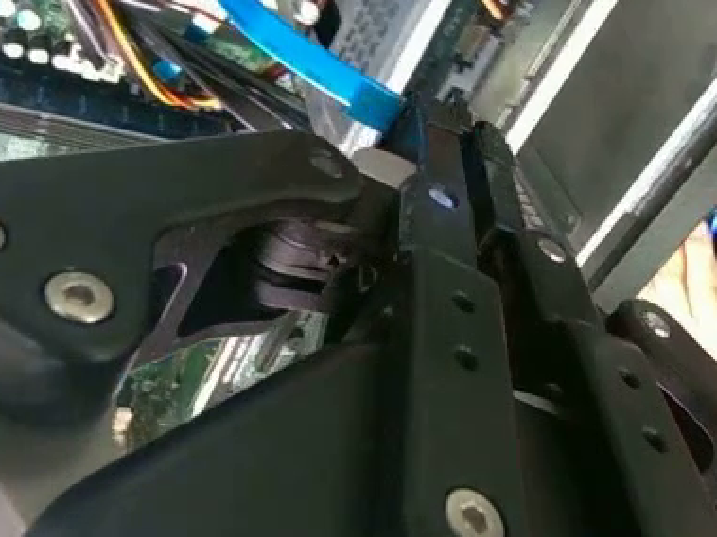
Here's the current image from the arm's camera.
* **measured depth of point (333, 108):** 23 cm
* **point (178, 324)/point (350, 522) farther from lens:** point (178, 324)
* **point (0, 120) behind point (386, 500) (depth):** 25 cm
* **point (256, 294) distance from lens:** 11 cm
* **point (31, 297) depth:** 7 cm
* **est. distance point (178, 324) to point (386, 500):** 4 cm
